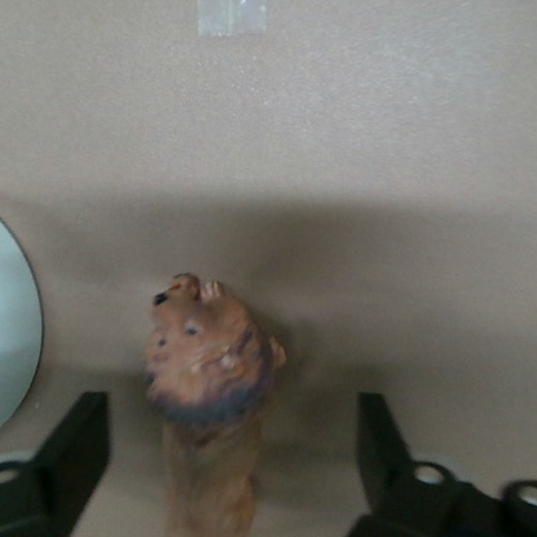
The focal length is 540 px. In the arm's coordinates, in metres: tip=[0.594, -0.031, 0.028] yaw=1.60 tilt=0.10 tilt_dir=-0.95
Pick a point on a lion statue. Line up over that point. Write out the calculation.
Lion statue: at (211, 387)
Spot straight below the gripper: (233, 413)
Error right in the image ~ 0.002 m
Error up in the image ~ 0.027 m
Image right, in the arm's axes = (cos(yaw), sin(yaw)) = (cos(1.60), sin(1.60)) = (-0.029, 1.000)
Image up, in the arm's axes = (-sin(yaw), cos(yaw)) = (-1.000, -0.029)
Move = error right * image right + error up * image up = 0.002 * (-0.029, 1.000) + 0.027 * (-1.000, -0.029) = (-0.027, 0.001) m
Goal = tip + move = (0.594, -0.031) + (-0.027, 0.001) = (0.567, -0.030) m
Distance to move = sqrt((-0.027)**2 + 0.001**2) = 0.027 m
Lined up before moving (within 0.02 m)? 0.027 >= 0.02, so no
